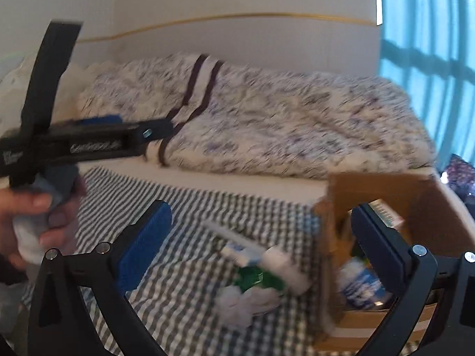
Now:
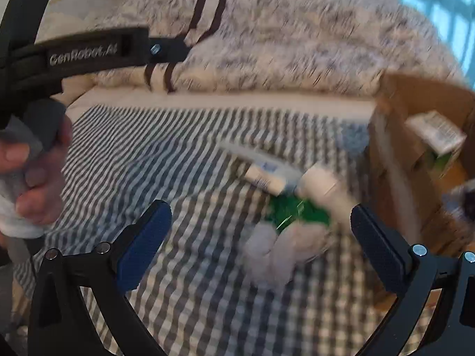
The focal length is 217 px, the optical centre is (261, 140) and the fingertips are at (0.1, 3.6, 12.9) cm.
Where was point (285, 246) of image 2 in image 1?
[247, 301]
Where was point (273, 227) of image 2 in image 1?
[239, 289]
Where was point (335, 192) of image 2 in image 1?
[286, 267]
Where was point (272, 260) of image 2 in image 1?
[237, 311]
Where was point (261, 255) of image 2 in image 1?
[229, 306]
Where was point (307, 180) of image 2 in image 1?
[266, 257]
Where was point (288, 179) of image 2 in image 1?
[252, 256]
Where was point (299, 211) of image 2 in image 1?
[260, 279]
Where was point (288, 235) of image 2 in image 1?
[250, 294]
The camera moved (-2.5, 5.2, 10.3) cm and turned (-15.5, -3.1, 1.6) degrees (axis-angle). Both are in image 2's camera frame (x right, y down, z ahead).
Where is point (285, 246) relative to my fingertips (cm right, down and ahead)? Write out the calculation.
Same point in image 1: (247, 301)
Lens distortion: too large to triangulate
Depth by eye ≈ 19.1 cm
Right of the camera ≈ 2.2 cm
Down from the camera ≈ 10.3 cm
From the fingertips = (right, down, depth) − fingertips = (2.2, 10.3, 19.1) − (0.1, 3.6, 12.9) = (2.1, 6.7, 6.2) cm
Would the fingertips close on that exact spot? no
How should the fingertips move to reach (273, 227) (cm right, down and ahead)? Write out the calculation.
Same point in image 1: (239, 289)
Lens distortion: too large to triangulate
Depth by eye ≈ 21.3 cm
Right of the camera ≈ 1.2 cm
Down from the camera ≈ 9.1 cm
From the fingertips = (right, down, depth) − fingertips = (1.2, 9.1, 21.3) − (0.1, 3.6, 12.9) = (1.1, 5.5, 8.4) cm
Would the fingertips close on that exact spot? no
